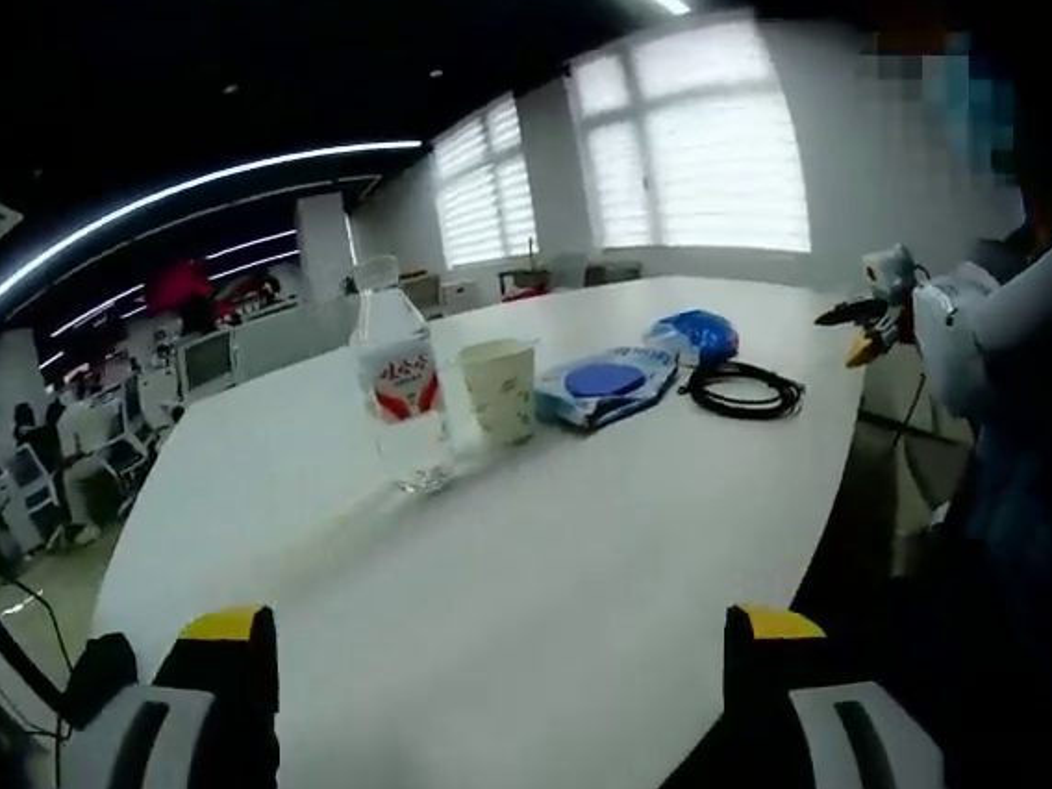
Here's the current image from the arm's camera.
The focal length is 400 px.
How long is it, the paper cup in cm?
9.6
How wide must the gripper open to fit around the paper cup in cm?
5.4
Give me the range from the camera to the paper cup. Answer in cm.
31.7
